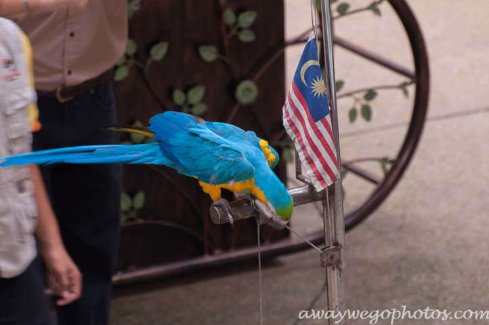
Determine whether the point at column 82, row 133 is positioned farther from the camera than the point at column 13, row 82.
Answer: yep
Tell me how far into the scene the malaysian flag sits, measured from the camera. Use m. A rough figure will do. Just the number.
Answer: 1.9
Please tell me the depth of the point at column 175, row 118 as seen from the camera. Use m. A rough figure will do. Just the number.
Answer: 2.0
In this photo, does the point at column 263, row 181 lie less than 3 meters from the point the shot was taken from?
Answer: yep
